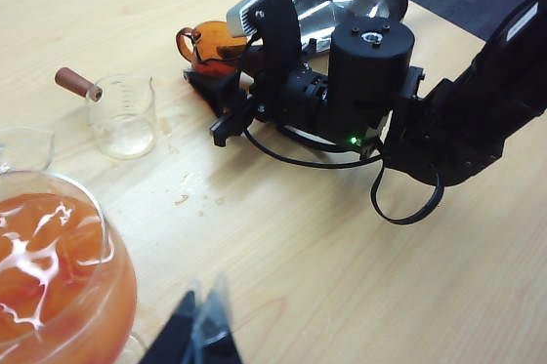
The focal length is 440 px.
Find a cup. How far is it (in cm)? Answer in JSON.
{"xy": [122, 118], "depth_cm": 44.9}
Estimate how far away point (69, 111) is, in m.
0.450
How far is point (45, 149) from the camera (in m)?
0.414
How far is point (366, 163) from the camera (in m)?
0.414
